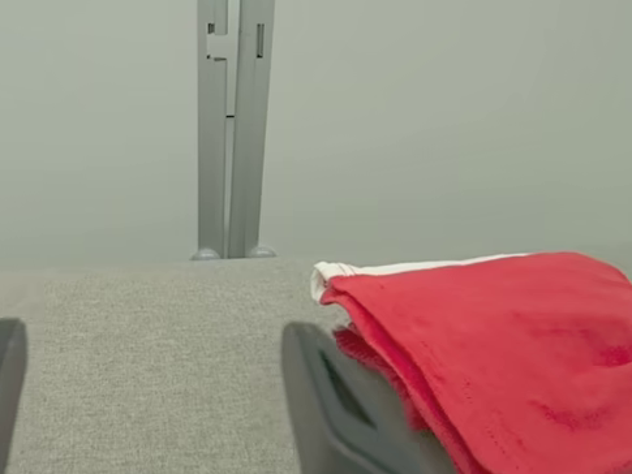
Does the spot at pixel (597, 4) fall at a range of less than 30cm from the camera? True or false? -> False
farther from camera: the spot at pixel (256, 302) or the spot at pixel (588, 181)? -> My answer is the spot at pixel (588, 181).
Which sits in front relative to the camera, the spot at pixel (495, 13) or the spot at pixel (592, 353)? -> The spot at pixel (592, 353) is closest.
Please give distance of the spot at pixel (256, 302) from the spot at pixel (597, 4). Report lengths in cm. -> It's about 61.0cm.
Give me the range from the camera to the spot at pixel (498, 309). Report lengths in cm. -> About 31.1cm from the camera.
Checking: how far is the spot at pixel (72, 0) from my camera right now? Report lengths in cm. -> The spot at pixel (72, 0) sits about 65.3cm away.
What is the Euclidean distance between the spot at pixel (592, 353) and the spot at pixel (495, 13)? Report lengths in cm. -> Approximately 57.8cm.
